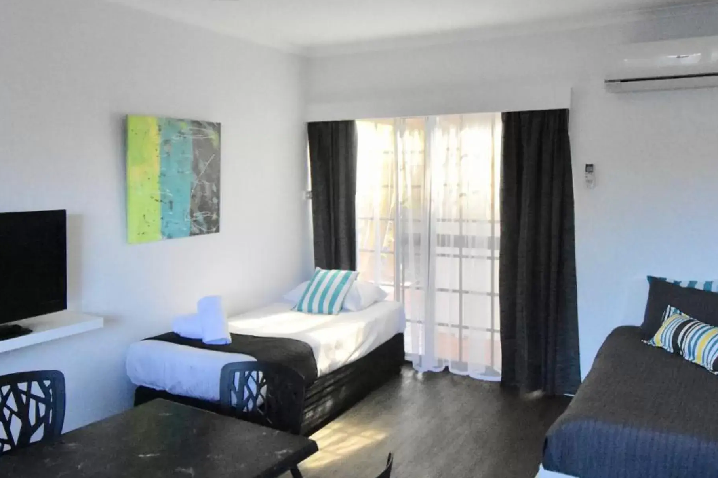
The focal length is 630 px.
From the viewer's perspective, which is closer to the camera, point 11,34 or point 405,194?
point 11,34

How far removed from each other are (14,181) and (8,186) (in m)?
0.04

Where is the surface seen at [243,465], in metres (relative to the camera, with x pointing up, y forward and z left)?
(-0.68, 1.91, 0.34)

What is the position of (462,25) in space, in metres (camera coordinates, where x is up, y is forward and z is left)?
(1.47, 4.27, -0.72)

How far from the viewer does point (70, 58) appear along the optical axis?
3.40 meters

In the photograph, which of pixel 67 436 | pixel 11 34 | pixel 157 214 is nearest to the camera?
pixel 67 436

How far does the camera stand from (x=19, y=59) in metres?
3.16

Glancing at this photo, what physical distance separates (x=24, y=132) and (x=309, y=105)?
2.48m

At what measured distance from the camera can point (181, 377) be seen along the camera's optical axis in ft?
11.4

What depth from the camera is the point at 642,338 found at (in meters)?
3.62

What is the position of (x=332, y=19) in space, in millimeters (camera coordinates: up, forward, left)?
(1450, 4113, 175)

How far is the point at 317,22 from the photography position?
4.18 metres

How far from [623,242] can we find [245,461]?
308cm

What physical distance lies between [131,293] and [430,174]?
7.47 feet

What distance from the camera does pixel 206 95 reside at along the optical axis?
4.29 metres

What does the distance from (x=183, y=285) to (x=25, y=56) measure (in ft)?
5.47

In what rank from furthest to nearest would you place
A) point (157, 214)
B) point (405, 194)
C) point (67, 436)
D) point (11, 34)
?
point (405, 194)
point (157, 214)
point (11, 34)
point (67, 436)

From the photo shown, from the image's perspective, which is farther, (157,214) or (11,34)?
(157,214)

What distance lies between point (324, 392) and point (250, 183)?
1708 mm

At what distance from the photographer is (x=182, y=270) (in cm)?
417

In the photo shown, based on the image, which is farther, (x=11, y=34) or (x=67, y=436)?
(x=11, y=34)

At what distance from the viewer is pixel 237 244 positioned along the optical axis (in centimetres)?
464

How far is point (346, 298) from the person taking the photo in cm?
460
